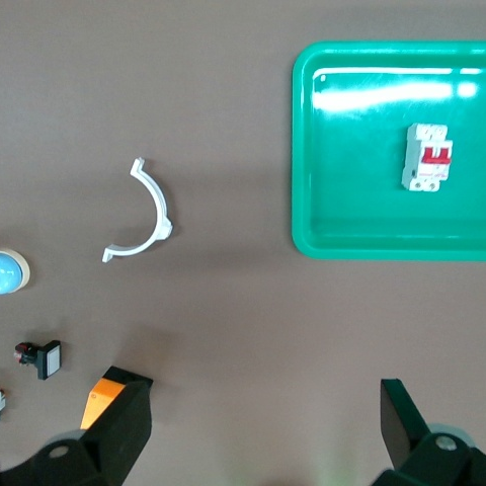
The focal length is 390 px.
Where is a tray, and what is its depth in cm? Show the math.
Pixel: (348, 183)
Edges: (435, 42), (435, 259)
Size in pixels = 259 - 42 = 217 px
True size ≈ 26.2 cm
Depth = focal length * true size / size in pixels = 390 * 26.2 / 217 = 47.1 cm
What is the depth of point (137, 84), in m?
0.491
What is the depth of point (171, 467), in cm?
66.1
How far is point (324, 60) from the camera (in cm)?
46.1
